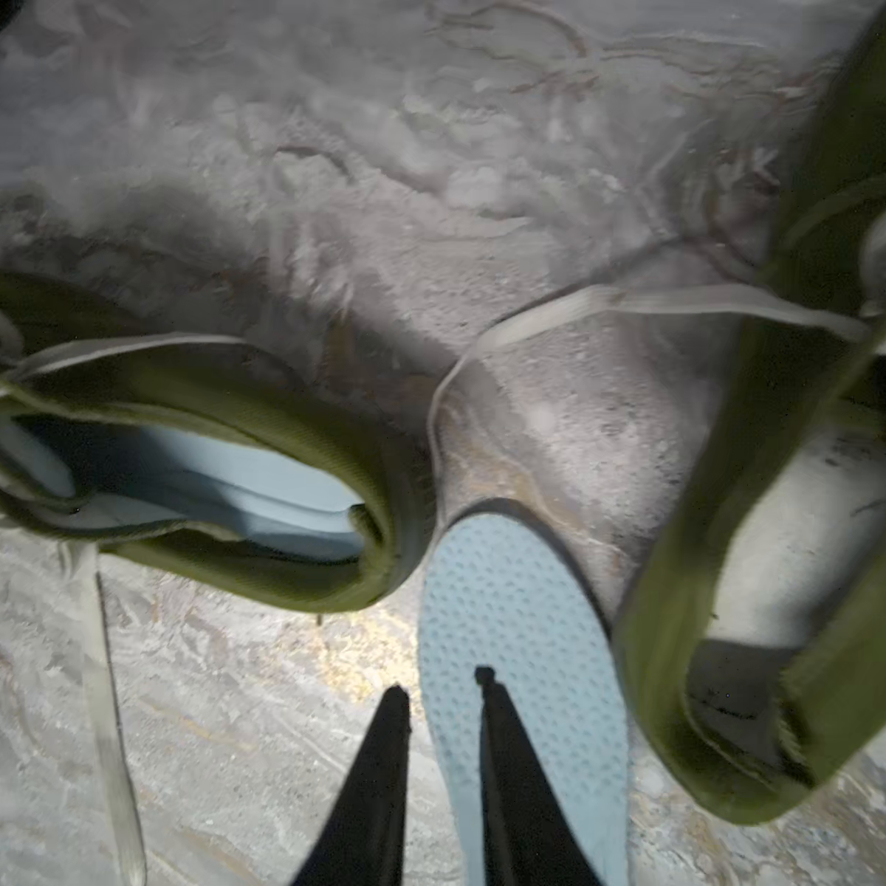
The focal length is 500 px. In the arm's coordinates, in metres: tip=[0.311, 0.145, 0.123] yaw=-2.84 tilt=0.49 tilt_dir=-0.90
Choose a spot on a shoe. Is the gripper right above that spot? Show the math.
Shoe: at (311, 493)
Going straight down, the gripper lands at: (503, 564)
Offset right in the image ≈ -0.077 m
Offset up in the image ≈ 0.026 m
Image right, in the arm's axes = (cos(yaw), sin(yaw)) = (cos(-2.84), sin(-2.84)) = (-0.955, -0.297)
Image up, in the arm's axes = (-sin(yaw), cos(yaw)) = (0.297, -0.955)
Move = offset right * image right + offset up * image up = -0.077 * (-0.955, -0.297) + 0.026 * (0.297, -0.955) = (0.081, -0.002) m
Goal = tip + move = (0.311, 0.145) + (0.081, -0.002) = (0.392, 0.143) m
Distance to move = sqrt(0.081^2 + (-0.002)^2) = 0.081 m
Lined up (within 0.02 m)? 0.081 >= 0.02, so no
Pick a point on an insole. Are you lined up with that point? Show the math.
Insole: at (242, 490)
Going straight down, the gripper lands at: (503, 564)
Offset right in the image ≈ -0.107 m
Offset up in the image ≈ 0.026 m
Image right, in the arm's axes = (cos(yaw), sin(yaw)) = (cos(-2.84), sin(-2.84)) = (-0.955, -0.297)
Image up, in the arm's axes = (-sin(yaw), cos(yaw)) = (0.297, -0.955)
Move = offset right * image right + offset up * image up = -0.107 * (-0.955, -0.297) + 0.026 * (0.297, -0.955) = (0.110, 0.007) m
Goal = tip + move = (0.311, 0.145) + (0.110, 0.007) = (0.421, 0.152) m
Distance to move = sqrt(0.110^2 + 0.007^2) = 0.110 m
Lined up (within 0.02 m)? 0.110 >= 0.02, so no
